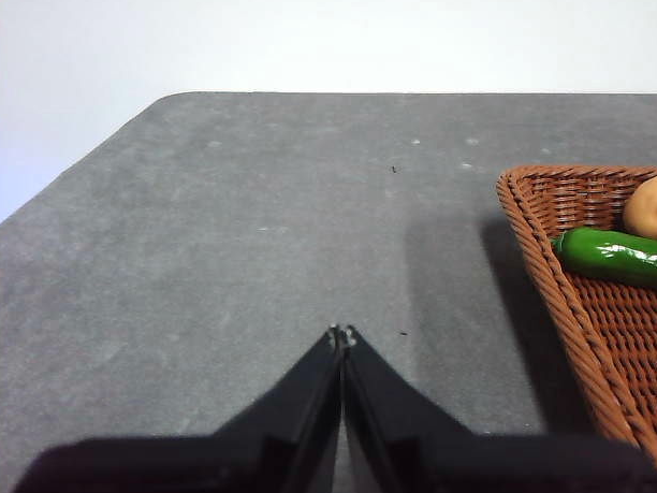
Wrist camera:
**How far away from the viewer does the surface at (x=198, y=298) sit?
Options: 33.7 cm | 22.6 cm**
33.7 cm

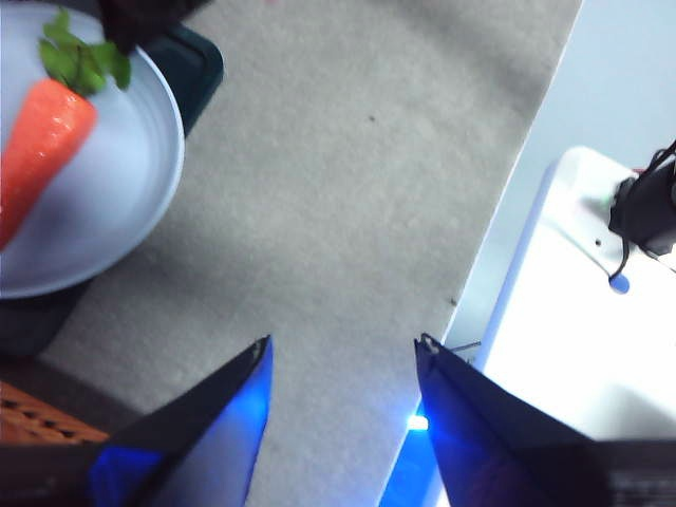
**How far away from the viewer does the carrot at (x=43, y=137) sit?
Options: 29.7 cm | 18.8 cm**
29.7 cm

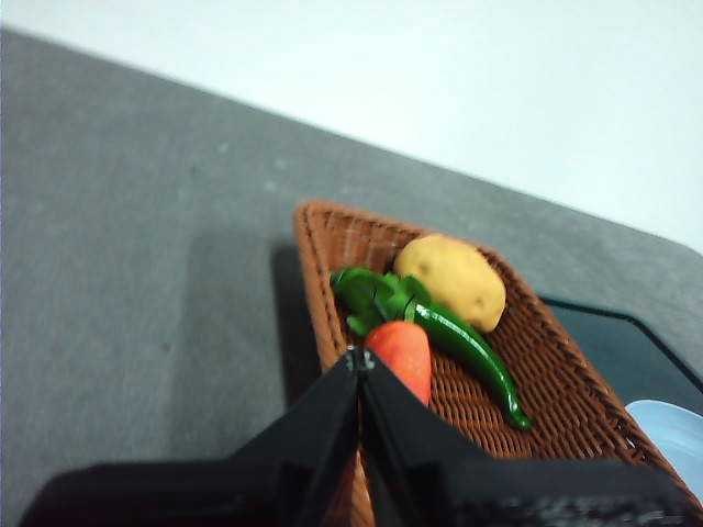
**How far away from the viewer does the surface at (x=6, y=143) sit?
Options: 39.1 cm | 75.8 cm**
39.1 cm

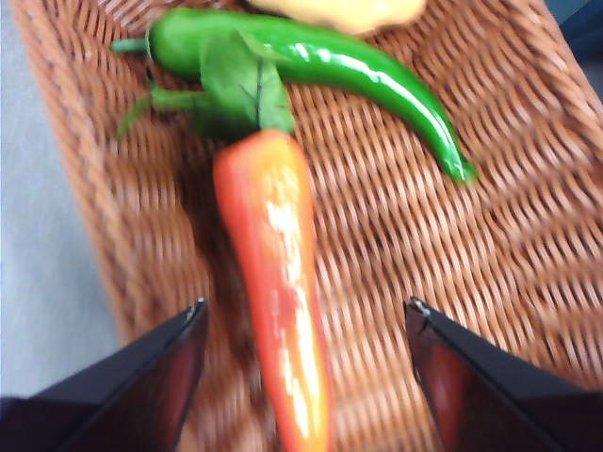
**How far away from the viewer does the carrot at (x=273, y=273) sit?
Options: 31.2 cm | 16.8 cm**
16.8 cm

